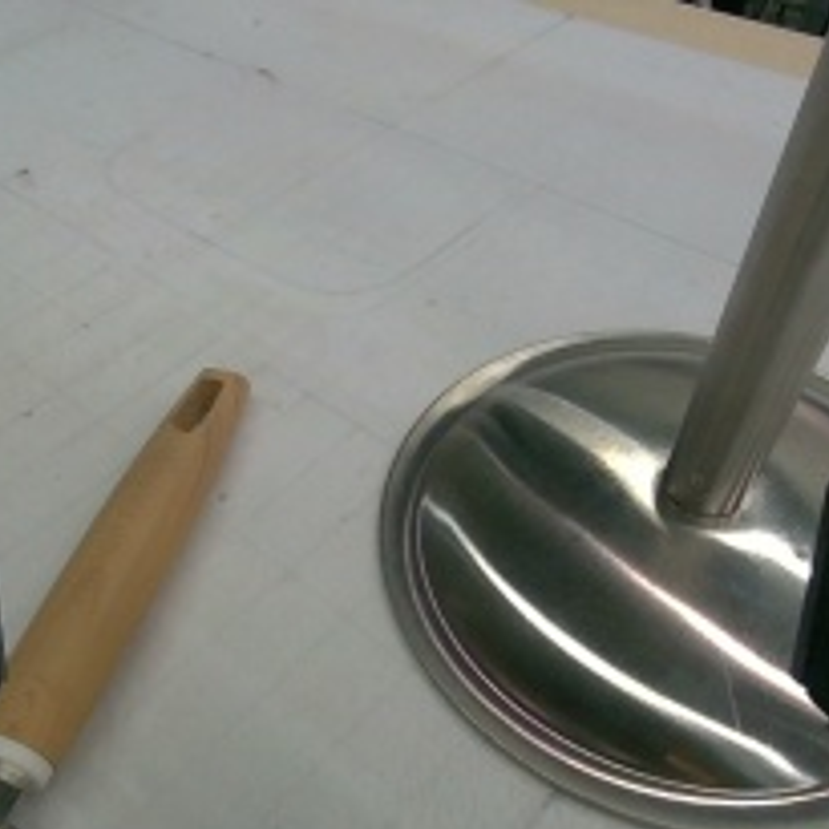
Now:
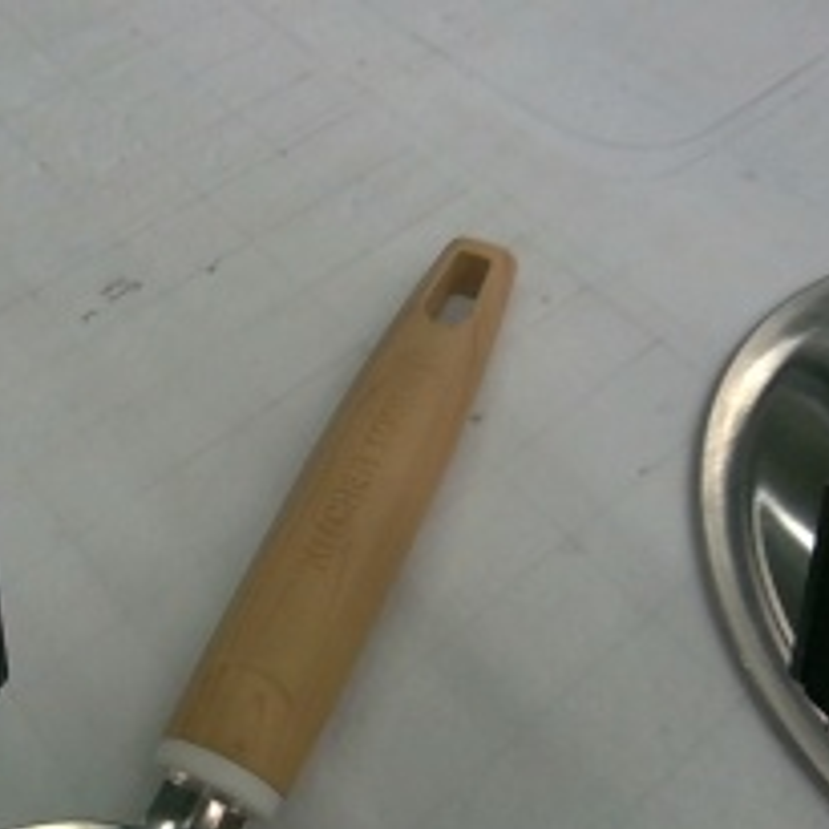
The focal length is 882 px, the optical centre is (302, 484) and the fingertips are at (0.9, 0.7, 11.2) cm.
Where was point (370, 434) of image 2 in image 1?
[122, 510]
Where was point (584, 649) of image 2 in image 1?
[296, 647]
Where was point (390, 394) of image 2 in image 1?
[139, 481]
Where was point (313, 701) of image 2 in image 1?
[76, 695]
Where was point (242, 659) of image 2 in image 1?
[20, 669]
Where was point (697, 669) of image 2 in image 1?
[379, 650]
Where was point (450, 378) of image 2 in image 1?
[187, 465]
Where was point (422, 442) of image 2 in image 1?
[163, 512]
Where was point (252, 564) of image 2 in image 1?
[37, 610]
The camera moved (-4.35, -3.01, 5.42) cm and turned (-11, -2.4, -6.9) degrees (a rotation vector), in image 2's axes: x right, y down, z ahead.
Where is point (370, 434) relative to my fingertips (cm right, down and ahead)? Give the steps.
In image 1: (122, 510)
Lens distortion: small
Corrected for the turn = (122, 510) rotated by (11, 2.4, 6.9) degrees = (166, 320)
Shift in x = 166 - 370 = -204 px
Pixels from centre = 166 - 302 = -136 px
Depth = (focal length × move right - pixels from centre × move ahead) / shift = (882 × (-4.35) - (-136) × 5.42) / (-204) = (-3836.7 - (-737.12)) / (-204) = -3099.58 / (-204) = 15.2 cm
Right of the camera = (x - centre x) × depth / focal length = (370 - 302) × 15.2 / 882 = 1.2 cm
Down from the camera = (y - centre y) × depth / focal length = (434 - 484) × 15.2 / 882 = -0.9 cm
Offset = (right, down, depth) - fingertips = (1.2, -0.9, 15.2) - (0.9, 0.7, 11.2) = (0.3, -1.6, 4.0) cm
Between the fingers? no
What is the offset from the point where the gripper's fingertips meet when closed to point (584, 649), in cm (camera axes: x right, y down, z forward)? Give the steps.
In image 1: (296, 647)
Lens distortion: small
Corrected for the turn = (296, 647) rotated by (11, 2.4, 6.9) degrees = (324, 477)
Shift in x = 324 - 584 = -260 px
Pixels from centre = 324 - 302 = 22 px
Depth = (focal length × move right - pixels from centre × move ahead) / shift = (882 × (-4.35) - 22 × 5.42) / (-260) = (-3836.7 - 119.24) / (-260) = -3955.94 / (-260) = 15.2 cm
Right of the camera = (x - centre x) × depth / focal length = (584 - 302) × 15.2 / 882 = 4.9 cm
Down from the camera = (y - centre y) × depth / focal length = (649 - 484) × 15.2 / 882 = 2.8 cm
Offset = (right, down, depth) - fingertips = (4.9, 2.8, 15.2) - (0.9, 0.7, 11.2) = (4.0, 2.1, 4.0) cm
Between the fingers? no
